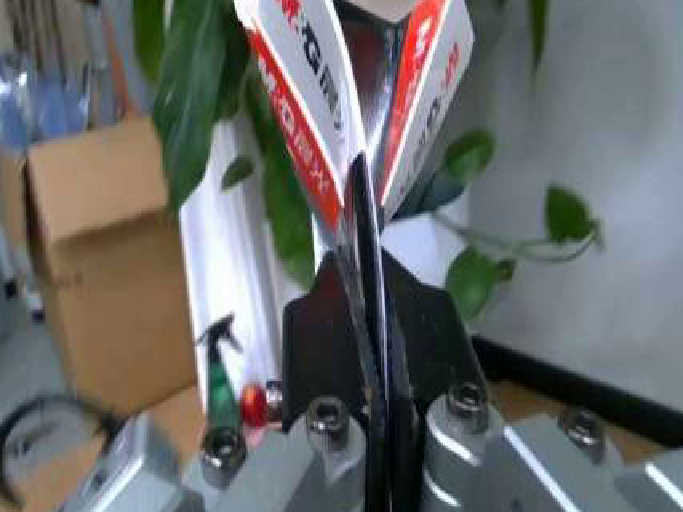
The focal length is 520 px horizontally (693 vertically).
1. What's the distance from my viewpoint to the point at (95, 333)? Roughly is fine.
1.24 m.
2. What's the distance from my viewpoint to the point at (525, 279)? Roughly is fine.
1.20 m.
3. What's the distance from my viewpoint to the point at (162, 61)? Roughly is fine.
0.69 m.
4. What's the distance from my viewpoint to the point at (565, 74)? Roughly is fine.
1.05 m.
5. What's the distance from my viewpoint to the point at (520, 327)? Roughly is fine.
1.23 m.
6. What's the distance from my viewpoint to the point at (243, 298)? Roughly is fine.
1.21 m.
